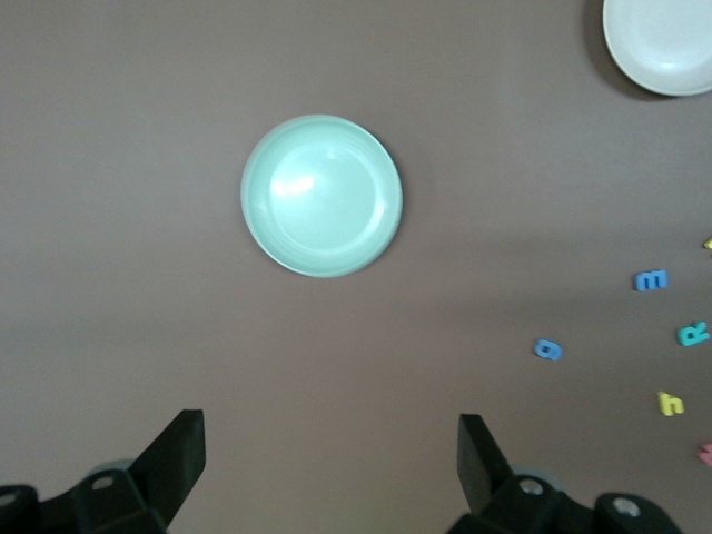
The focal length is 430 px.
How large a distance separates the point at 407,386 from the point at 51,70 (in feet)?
2.074

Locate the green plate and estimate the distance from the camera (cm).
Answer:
(320,195), 56.6 cm

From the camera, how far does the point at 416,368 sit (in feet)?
1.978

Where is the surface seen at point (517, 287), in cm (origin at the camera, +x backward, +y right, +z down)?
(-58.2, 21.4, 2.1)

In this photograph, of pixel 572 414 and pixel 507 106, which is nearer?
pixel 507 106

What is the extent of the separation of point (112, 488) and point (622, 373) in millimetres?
661

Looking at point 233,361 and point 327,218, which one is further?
point 233,361

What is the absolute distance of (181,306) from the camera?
1.966 ft

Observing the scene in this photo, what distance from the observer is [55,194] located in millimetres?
579

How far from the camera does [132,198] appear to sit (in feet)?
1.896

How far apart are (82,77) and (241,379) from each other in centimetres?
45.4

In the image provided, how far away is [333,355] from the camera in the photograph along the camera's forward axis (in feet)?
1.981

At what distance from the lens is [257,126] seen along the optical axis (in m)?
0.559

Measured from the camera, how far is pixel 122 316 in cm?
60.4

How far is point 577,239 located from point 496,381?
0.726 feet

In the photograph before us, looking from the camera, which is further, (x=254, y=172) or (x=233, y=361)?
(x=233, y=361)

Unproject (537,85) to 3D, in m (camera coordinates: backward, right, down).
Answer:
(-0.541, 0.225, -0.236)

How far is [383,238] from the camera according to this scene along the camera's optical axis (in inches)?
21.78
